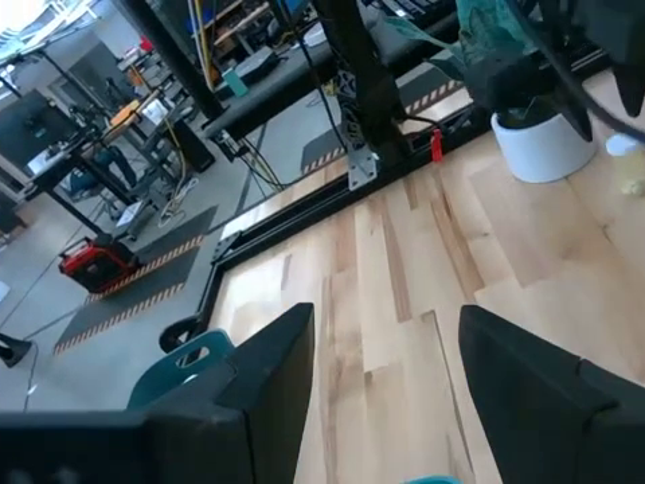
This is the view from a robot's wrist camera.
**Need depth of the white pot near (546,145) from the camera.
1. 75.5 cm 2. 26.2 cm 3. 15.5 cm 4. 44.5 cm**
4. 44.5 cm

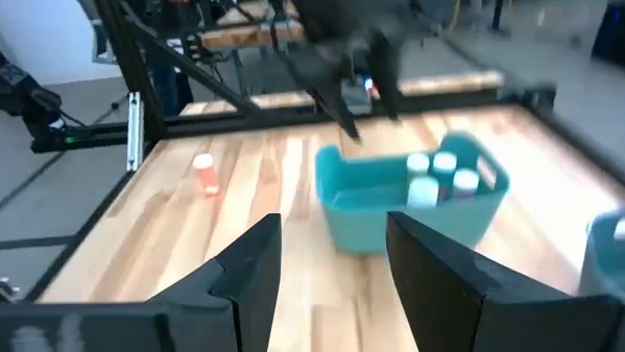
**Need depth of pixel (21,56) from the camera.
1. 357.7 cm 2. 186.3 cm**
1. 357.7 cm

